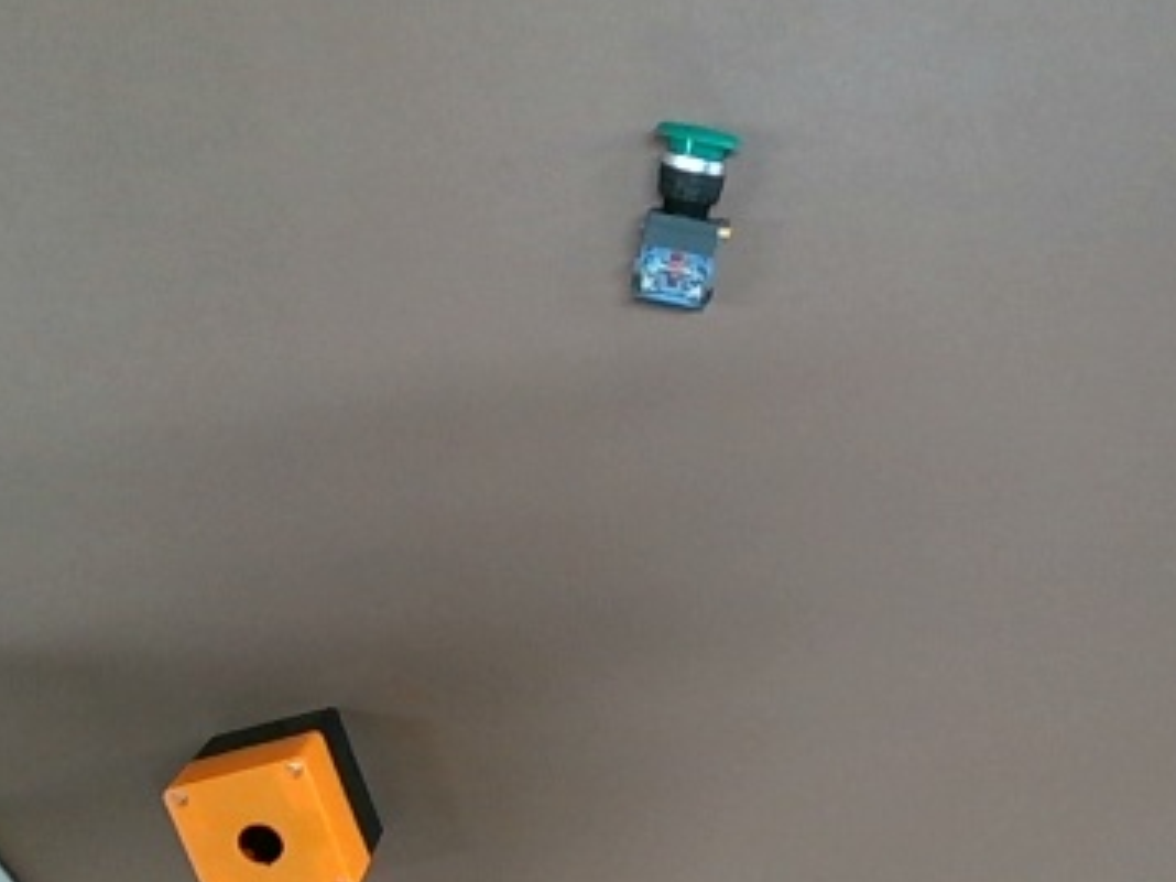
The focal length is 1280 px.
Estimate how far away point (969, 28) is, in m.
0.57
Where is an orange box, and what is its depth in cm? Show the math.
Location: (272, 810)
Endpoints: (187, 849), (366, 790)
Size in the image = sqrt((366 - 187)^2 + (849 - 790)^2) = 188 px
Physical size ≈ 8.9 cm
Depth = focal length * physical size / size in the image = 1280 * 8.9 / 188 = 60.6 cm
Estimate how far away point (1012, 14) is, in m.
0.57
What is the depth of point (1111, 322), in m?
0.62
